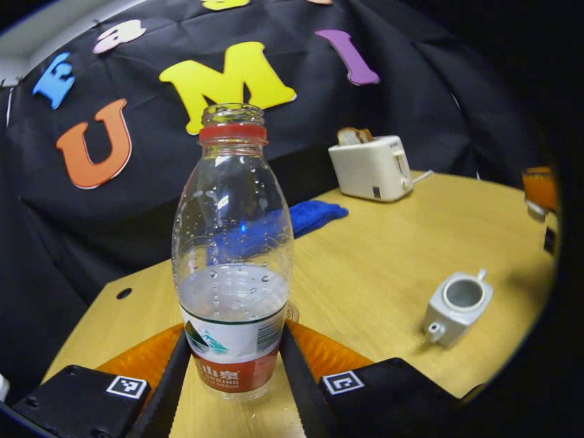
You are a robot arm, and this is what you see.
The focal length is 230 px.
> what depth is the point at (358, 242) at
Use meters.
0.388 m
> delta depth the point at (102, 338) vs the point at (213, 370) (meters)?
0.137 m
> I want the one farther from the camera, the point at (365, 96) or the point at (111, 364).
the point at (365, 96)
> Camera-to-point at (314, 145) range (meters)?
0.611 m
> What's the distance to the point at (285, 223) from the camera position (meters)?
0.103 m
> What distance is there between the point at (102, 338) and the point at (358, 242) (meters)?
0.512 m
